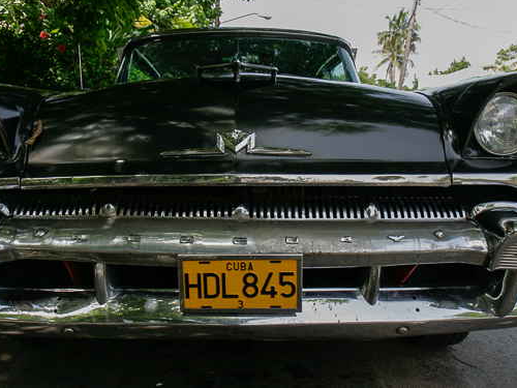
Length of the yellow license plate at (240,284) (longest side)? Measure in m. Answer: 0.32 m
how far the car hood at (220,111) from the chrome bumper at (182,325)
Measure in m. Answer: 0.62 m
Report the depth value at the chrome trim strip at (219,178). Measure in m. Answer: 1.38 m
